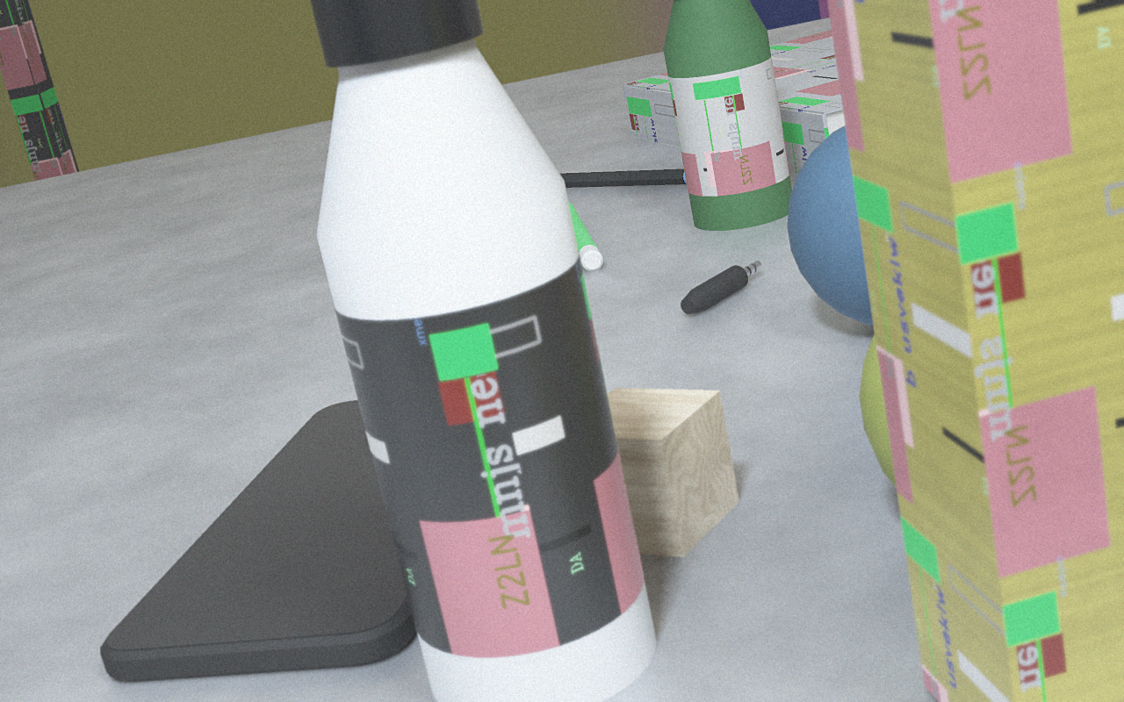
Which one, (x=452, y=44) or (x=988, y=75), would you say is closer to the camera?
(x=988, y=75)

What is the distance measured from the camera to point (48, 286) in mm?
804

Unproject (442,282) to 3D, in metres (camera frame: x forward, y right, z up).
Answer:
(0.275, -0.021, 0.012)

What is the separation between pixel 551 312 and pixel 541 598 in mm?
56

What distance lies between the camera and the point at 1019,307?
0.226 m

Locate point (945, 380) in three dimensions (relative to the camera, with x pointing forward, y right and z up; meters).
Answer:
(0.239, 0.060, -0.005)

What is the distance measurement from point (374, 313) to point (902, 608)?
12.5cm

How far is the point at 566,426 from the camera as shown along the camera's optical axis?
0.290 m

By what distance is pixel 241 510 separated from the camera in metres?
0.420

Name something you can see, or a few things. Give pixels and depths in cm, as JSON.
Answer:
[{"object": "plug", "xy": [718, 288], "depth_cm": 53.7}, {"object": "bottle", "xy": [476, 365], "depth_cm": 28.0}]

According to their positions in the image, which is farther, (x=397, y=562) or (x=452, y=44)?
(x=397, y=562)

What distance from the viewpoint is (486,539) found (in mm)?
290

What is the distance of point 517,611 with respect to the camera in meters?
0.295

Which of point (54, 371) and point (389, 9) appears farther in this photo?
point (54, 371)

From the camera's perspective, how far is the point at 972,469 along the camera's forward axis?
23.7 centimetres

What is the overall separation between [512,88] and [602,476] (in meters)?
0.905

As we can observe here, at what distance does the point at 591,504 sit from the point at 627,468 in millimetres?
62

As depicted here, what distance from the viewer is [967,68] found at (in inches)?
8.43
